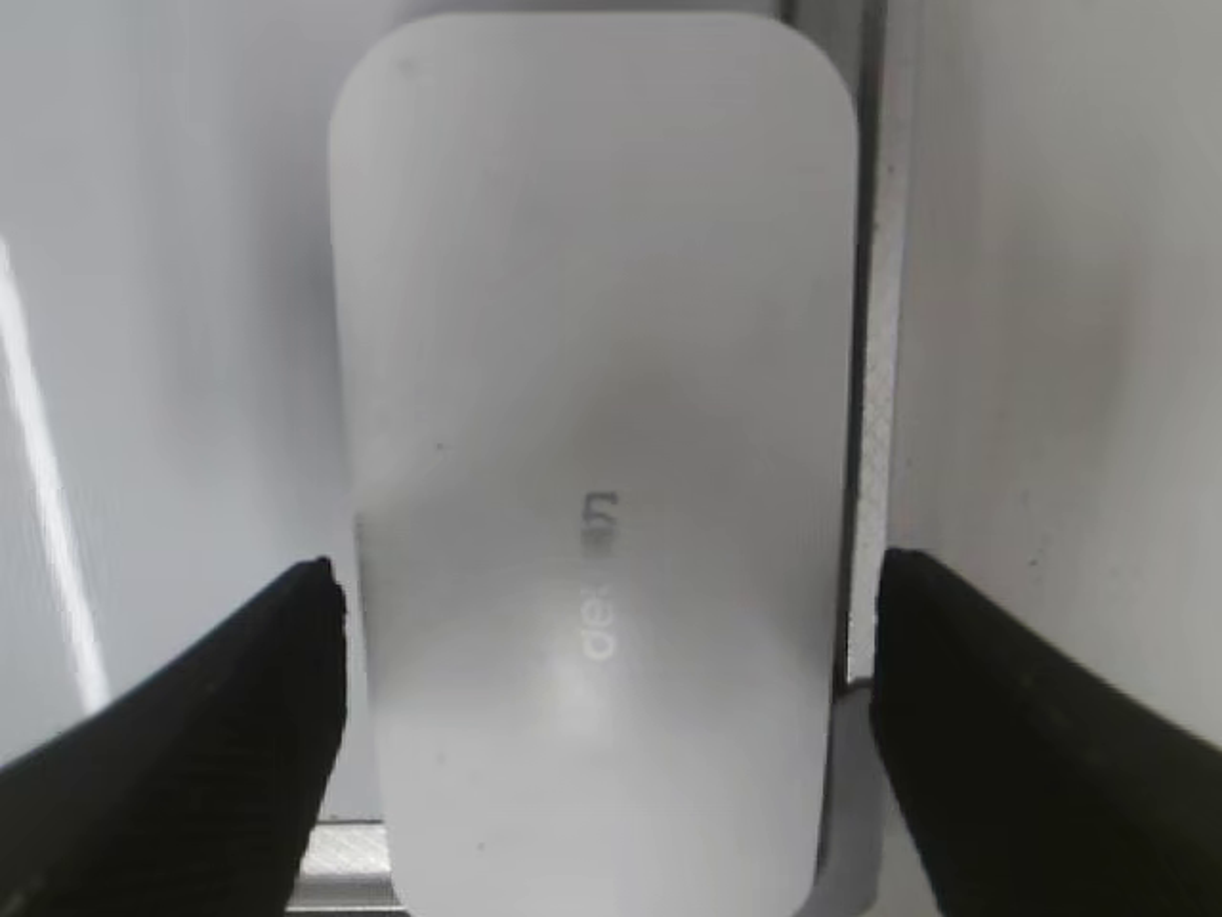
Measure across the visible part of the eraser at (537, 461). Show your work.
Real size ≈ 6.1 cm
Edges: (354, 469), (849, 449)
Size in the image = √((849 - 354)² + (469 - 449)²) = 495 px
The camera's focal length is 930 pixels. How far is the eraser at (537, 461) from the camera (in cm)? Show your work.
Distance from the camera = focal length × real size / size in the image = 930 × 6.1 / 495 = 11.5 cm
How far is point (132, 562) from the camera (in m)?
0.15
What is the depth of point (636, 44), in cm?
10.6
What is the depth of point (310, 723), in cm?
10.7
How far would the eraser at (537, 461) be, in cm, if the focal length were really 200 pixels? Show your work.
Distance from the camera = focal length × real size / size in the image = 200 × 6.1 / 495 = 2.5 cm
